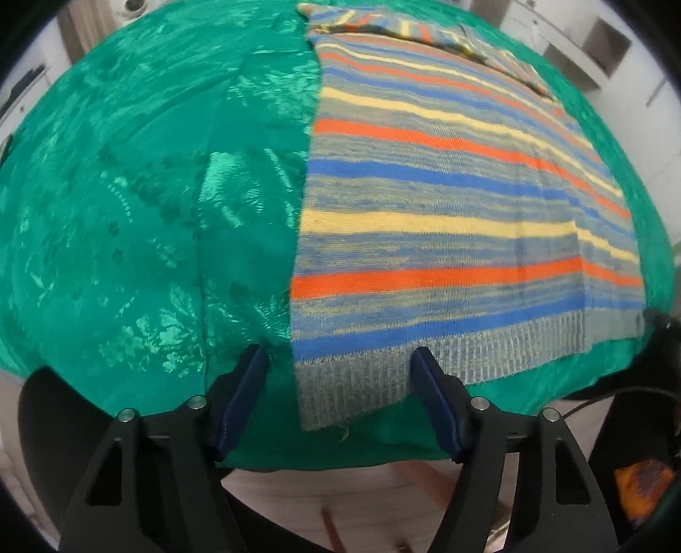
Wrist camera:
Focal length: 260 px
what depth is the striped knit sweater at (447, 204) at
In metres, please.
0.12
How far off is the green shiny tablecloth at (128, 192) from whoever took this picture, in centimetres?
10
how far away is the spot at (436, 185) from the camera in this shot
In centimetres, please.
12
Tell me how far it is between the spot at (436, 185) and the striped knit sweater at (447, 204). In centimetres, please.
1
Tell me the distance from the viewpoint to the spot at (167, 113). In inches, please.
5
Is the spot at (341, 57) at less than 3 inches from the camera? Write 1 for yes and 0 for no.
0
